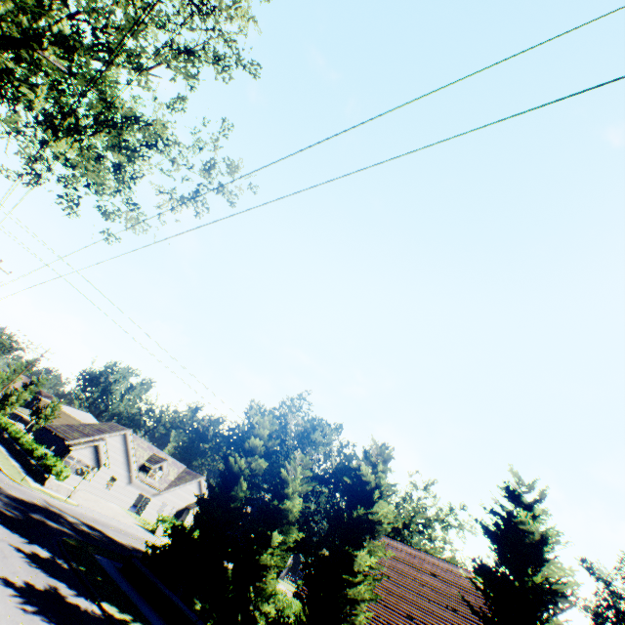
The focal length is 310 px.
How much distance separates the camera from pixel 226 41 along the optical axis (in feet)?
41.6

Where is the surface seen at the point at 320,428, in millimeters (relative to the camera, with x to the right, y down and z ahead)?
(607, 8459, 22844)

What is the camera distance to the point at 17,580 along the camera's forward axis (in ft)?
36.0

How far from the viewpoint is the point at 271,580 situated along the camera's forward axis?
49.4 feet

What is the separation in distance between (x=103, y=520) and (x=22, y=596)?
21.0 m

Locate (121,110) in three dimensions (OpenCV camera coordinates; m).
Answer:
(-8.16, -8.62, 13.35)

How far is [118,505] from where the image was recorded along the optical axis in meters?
40.2

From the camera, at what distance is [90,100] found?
1181cm

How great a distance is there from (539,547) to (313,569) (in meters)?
8.82

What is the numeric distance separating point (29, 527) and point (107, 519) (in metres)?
14.9

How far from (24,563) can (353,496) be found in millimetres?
13636

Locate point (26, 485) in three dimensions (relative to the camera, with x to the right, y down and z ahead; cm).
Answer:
(-2184, 1325, 2389)

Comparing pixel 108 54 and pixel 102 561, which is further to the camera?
pixel 102 561

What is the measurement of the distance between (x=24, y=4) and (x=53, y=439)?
150 ft

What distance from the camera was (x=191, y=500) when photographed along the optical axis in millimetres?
48156

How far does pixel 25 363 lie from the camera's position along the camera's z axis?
77.4m

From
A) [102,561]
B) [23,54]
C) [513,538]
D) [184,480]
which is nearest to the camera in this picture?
[513,538]

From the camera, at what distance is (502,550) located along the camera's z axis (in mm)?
11320

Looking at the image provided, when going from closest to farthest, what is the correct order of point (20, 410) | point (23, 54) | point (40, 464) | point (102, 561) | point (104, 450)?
point (23, 54), point (102, 561), point (40, 464), point (104, 450), point (20, 410)

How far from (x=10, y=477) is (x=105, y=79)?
29.0 meters

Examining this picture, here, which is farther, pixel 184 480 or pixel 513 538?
pixel 184 480

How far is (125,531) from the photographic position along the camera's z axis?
2755 cm
